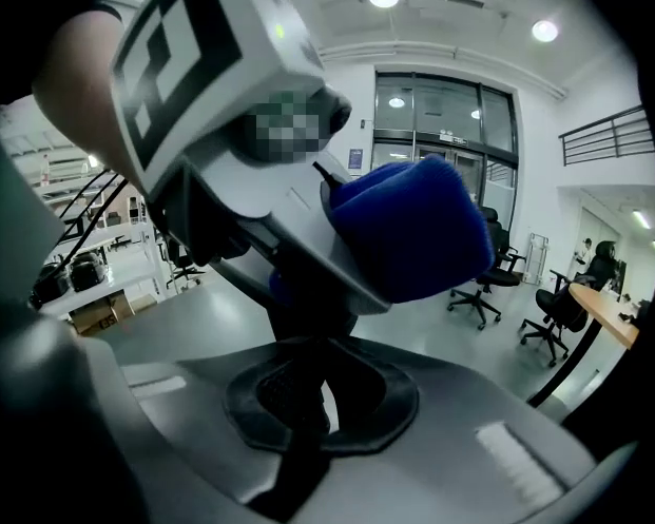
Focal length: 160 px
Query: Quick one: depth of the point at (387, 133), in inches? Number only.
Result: 112.0
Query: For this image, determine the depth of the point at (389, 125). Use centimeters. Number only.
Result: 277.9
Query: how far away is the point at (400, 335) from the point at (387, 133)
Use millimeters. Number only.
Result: 3949
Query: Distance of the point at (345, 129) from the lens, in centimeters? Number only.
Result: 292.0
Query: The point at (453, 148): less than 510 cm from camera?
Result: yes
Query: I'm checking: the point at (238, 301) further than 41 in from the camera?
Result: yes
